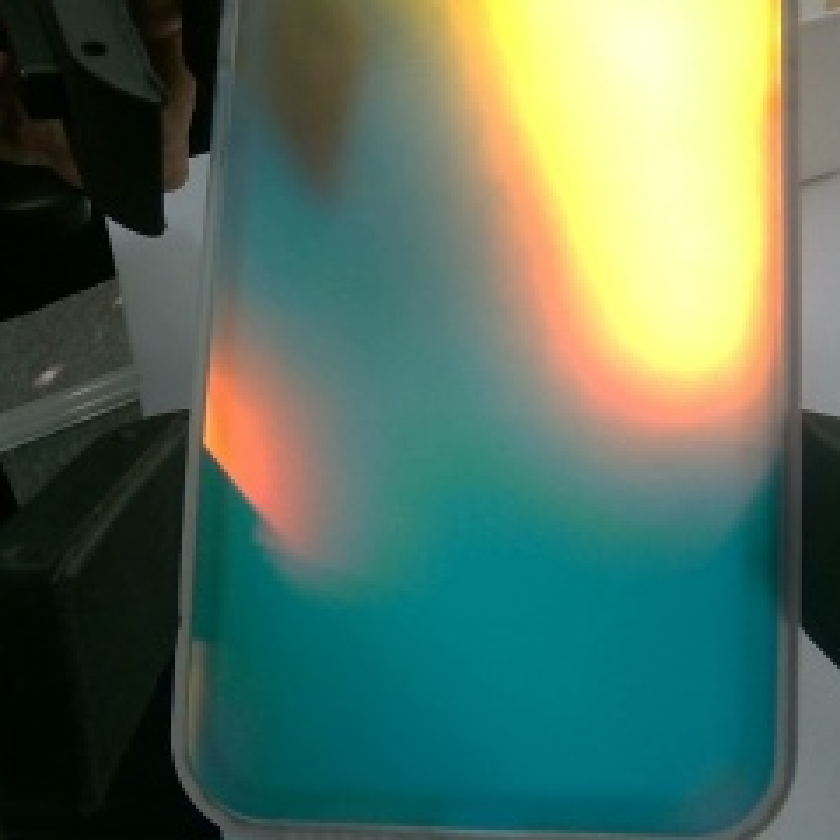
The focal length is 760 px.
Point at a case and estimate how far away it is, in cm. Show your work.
Position in the image: (498, 435)
Edges: (194, 419), (796, 419)
Span in the image = 796 - 194 = 602 px
True span ≈ 6.5 cm
Depth = focal length · true span / span in the image = 760 · 6.5 / 602 = 8.2 cm
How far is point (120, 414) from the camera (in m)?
1.46
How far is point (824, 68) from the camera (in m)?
0.34
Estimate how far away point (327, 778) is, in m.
0.08
